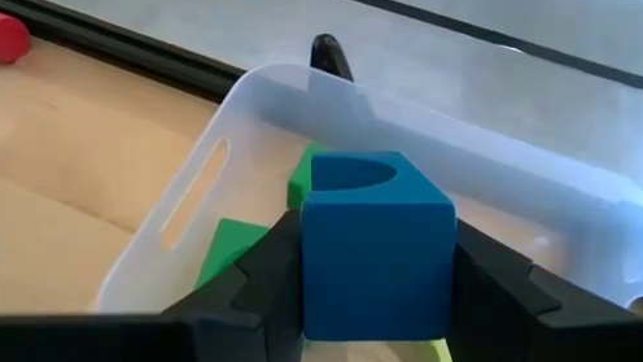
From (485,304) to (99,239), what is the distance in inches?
8.67

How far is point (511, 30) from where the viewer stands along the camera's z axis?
1660 millimetres

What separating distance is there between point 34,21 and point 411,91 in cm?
128.4

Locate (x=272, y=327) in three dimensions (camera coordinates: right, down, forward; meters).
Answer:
(-0.008, 0.023, 0.069)

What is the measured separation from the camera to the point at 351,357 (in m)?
0.211

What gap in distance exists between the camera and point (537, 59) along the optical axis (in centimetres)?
158.2

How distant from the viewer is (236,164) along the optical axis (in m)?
0.261

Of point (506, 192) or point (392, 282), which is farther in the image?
point (506, 192)

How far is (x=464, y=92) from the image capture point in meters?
1.467

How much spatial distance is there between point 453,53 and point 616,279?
4.881 feet

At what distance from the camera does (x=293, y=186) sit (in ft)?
0.729

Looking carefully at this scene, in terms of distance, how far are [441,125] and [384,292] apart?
0.160 metres

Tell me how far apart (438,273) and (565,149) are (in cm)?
152.4

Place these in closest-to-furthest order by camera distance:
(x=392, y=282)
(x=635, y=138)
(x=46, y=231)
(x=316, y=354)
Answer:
(x=392, y=282)
(x=316, y=354)
(x=46, y=231)
(x=635, y=138)

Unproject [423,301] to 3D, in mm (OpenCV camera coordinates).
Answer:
(20, 24, 86)

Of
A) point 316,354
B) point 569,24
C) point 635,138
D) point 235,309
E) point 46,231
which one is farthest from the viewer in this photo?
point 569,24

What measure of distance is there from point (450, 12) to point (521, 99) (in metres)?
0.485

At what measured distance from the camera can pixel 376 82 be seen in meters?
1.454

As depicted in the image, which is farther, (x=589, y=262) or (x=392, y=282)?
(x=589, y=262)

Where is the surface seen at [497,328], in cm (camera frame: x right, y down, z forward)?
(2.8, 2.4, 6.8)

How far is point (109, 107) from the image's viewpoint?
27.5 cm

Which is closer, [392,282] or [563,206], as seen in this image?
[392,282]

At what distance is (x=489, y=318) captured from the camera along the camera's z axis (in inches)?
2.75
